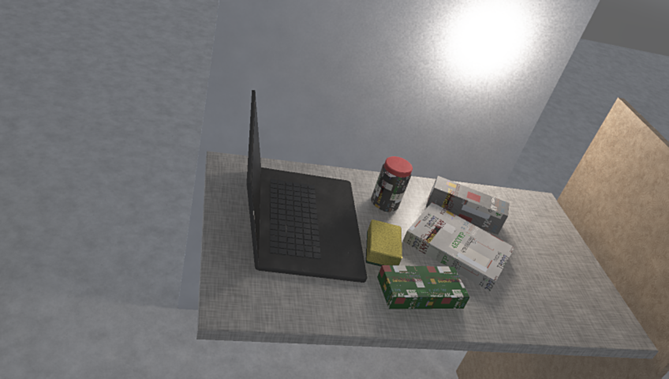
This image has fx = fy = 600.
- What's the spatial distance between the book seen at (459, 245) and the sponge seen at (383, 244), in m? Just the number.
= 0.20
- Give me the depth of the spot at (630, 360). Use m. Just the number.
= 1.47
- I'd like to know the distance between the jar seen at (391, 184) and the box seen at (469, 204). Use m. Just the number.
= 0.22
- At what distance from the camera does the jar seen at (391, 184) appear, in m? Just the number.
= 1.45
